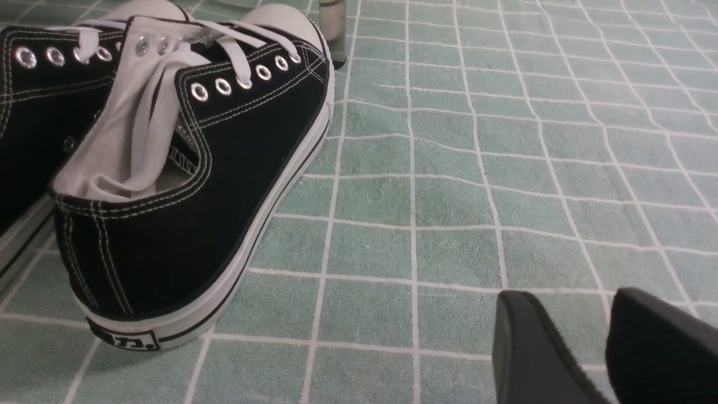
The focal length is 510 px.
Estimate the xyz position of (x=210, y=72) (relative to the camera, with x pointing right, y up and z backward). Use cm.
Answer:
(-7.1, 6.2, -22.9)

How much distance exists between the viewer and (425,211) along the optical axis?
1.006ft

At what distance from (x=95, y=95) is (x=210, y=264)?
115mm

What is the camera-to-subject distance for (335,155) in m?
0.345

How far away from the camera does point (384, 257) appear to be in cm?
27.8

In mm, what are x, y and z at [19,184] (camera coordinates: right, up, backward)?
(-169, 13, -246)

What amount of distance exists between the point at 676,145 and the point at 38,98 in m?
0.395

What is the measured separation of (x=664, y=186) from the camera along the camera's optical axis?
332mm

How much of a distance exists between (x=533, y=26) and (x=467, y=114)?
0.185 meters

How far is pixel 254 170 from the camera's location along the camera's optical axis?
251mm

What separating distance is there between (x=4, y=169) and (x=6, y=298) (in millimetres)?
66

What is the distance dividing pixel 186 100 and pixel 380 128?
0.177m

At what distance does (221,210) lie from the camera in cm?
22.5

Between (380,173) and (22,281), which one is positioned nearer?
(22,281)

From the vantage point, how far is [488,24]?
20.04 inches

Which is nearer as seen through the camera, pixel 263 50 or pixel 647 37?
pixel 263 50

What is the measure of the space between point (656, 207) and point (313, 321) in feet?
0.728

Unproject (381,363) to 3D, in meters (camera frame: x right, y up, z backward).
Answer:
(0.005, -0.069, -0.231)

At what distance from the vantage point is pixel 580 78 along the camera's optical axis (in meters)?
0.434

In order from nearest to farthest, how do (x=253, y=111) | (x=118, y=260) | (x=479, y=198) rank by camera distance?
1. (x=118, y=260)
2. (x=253, y=111)
3. (x=479, y=198)

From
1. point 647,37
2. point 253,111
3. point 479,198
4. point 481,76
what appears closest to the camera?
point 253,111

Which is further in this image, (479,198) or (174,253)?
(479,198)

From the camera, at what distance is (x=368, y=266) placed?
27.3 cm
